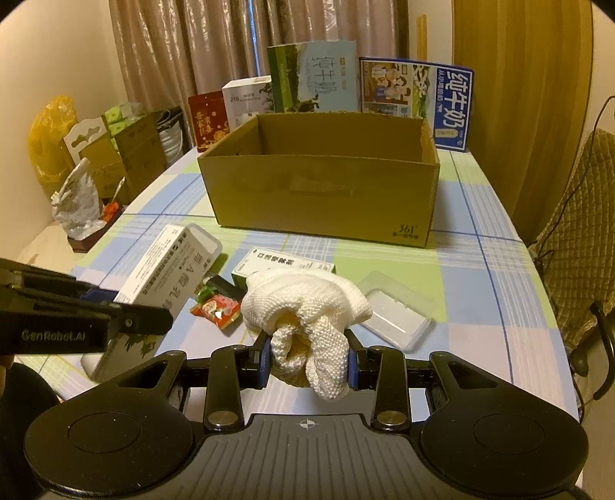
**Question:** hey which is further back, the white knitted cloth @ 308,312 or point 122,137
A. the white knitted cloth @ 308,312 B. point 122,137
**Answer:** B

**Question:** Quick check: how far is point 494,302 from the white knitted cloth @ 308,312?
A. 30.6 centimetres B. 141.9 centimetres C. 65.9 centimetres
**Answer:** A

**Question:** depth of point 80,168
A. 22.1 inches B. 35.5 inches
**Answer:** B

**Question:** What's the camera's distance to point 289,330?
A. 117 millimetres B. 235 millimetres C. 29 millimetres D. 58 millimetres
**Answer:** A

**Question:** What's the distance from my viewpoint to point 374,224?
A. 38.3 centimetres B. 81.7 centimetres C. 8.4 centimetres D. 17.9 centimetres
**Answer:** A

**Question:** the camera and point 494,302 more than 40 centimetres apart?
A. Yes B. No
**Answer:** B

